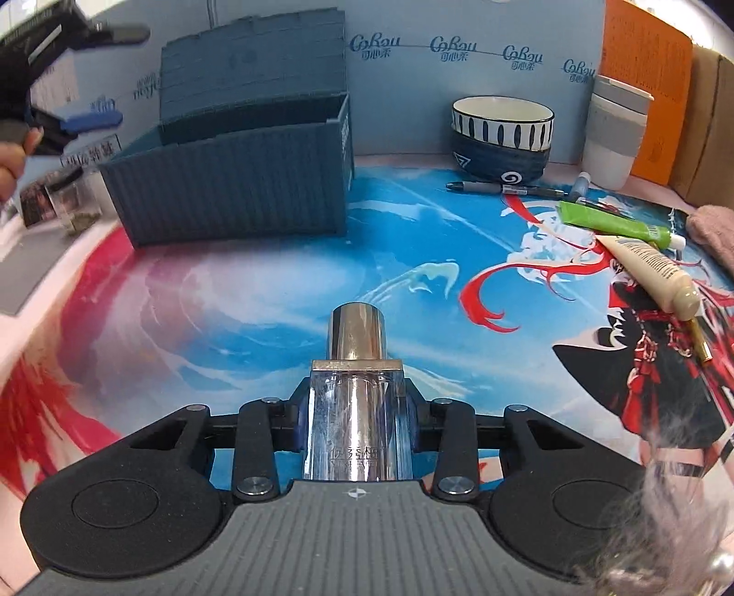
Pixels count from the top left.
Which one is more distant from the lens: the grey-banded cup at (617, 133) or the blue container box at (239, 179)? Tell me briefly. Answer: The grey-banded cup is more distant.
Could you tell me how far apart the green tube at (615, 225) and the grey-banded cup at (617, 133) really are? Measure in centimetres. Tell me briefly. Answer: Around 13.8 cm.
The point at (304, 102) and the printed mat at (275, 284): which one is nearer to the camera? Tell me briefly. Answer: The printed mat at (275, 284) is closer.
What is the true 3D distance from the blue container box at (239, 179) to the point at (539, 63)? Measure in centimetres. Tell me briefly. Answer: It's about 36.0 cm.
Find the depth of the pen at (500, 188). Measure in centimetres. Tell me briefly. Answer: 30.0 cm.
